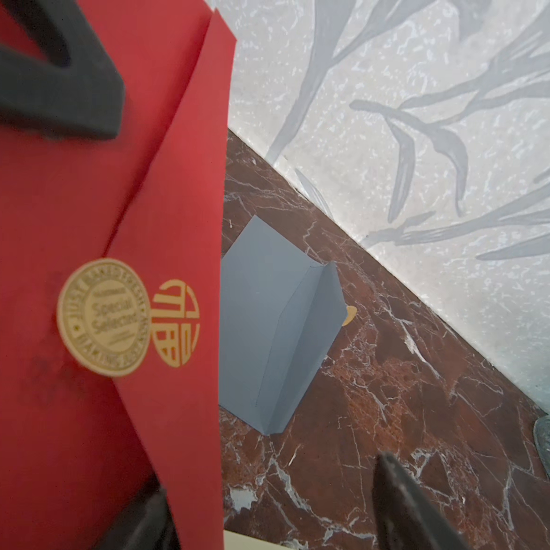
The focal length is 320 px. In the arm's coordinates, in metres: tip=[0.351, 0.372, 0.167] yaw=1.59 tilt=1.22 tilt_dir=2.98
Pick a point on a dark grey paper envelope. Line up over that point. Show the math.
Dark grey paper envelope: pixel (283, 314)
Where the gripper would land: (167, 524)
Offset right in the image ~ 0.081 m
Offset up in the image ~ 0.176 m
Image right, in the arm's axes = (cos(yaw), sin(yaw)) = (cos(1.59), sin(1.59)) = (-0.019, 1.000)
Image up, in the arm's axes = (-sin(yaw), cos(yaw)) = (-1.000, -0.019)
Move = offset right * image right + offset up * image up = 0.081 * (-0.019, 1.000) + 0.176 * (-1.000, -0.019) = (-0.178, 0.078) m
New position = tip + move = (0.351, 0.372) + (-0.178, 0.078) = (0.173, 0.450) m
Length of the move = sqrt((-0.178)**2 + 0.078**2) = 0.194 m
Lined up before the move (within 0.02 m)? 0.194 >= 0.02, so no
